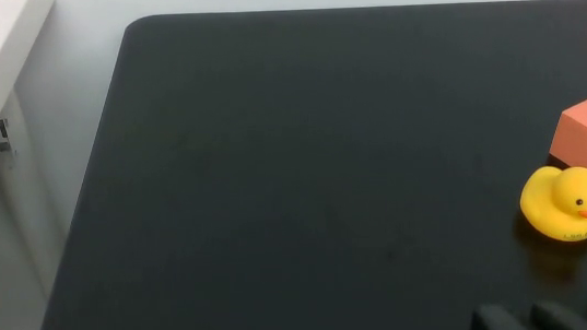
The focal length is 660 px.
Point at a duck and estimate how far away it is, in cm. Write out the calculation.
Location: (564, 202)
Edge pixels: (561, 239), (563, 171)
Span in the image = sqrt((563 - 561)^2 + (239 - 171)^2) = 68 px
Actual span: about 4.3 cm
Distance from the camera = focal length * actual span / span in the image = 660 * 4.3 / 68 = 41.7 cm
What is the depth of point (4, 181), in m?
0.711
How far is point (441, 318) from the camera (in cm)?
37.7
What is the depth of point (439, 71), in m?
0.578
